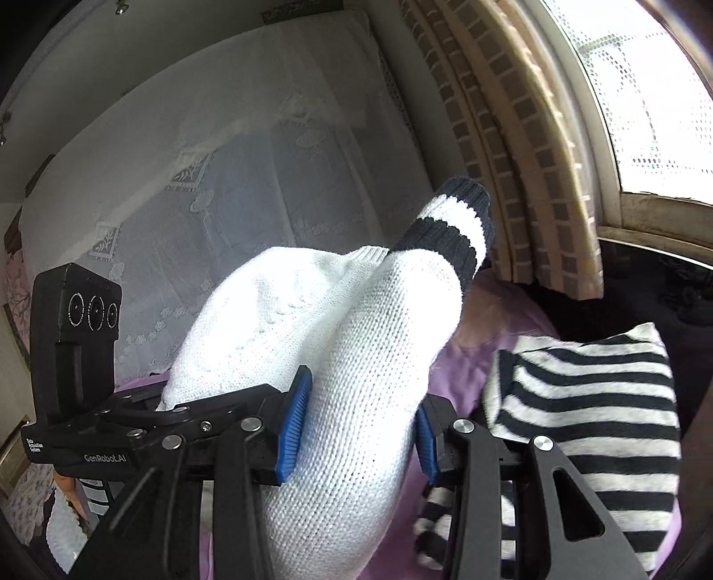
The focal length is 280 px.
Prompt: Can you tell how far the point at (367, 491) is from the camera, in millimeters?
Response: about 73 millimeters

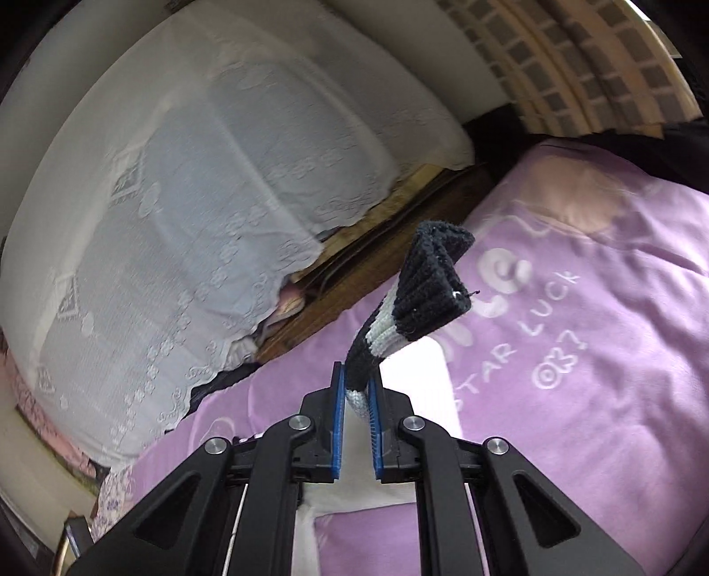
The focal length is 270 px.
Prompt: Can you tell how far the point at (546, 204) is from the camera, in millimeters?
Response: about 259 millimeters

